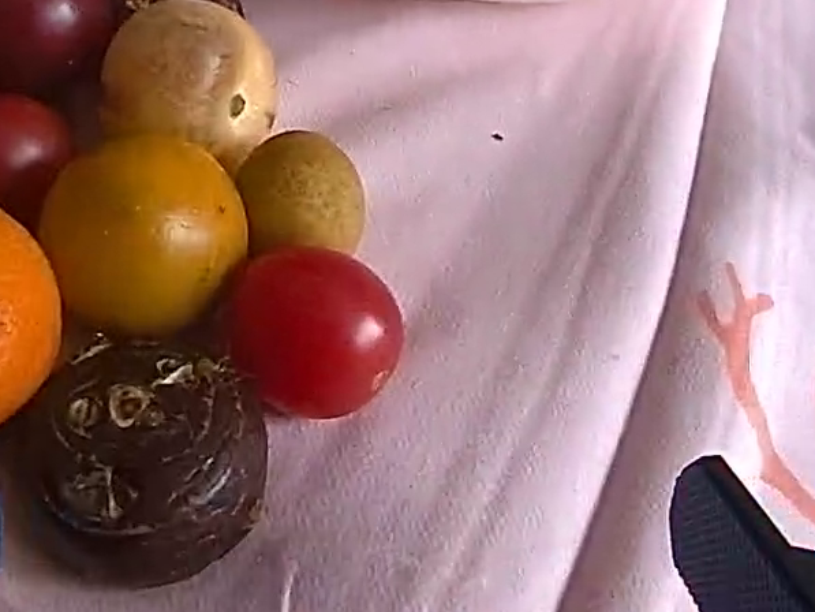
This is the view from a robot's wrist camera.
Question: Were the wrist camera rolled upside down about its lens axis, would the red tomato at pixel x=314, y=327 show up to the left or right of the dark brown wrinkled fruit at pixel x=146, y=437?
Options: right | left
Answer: left

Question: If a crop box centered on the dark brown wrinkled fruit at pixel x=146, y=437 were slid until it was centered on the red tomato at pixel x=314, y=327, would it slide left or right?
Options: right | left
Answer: right

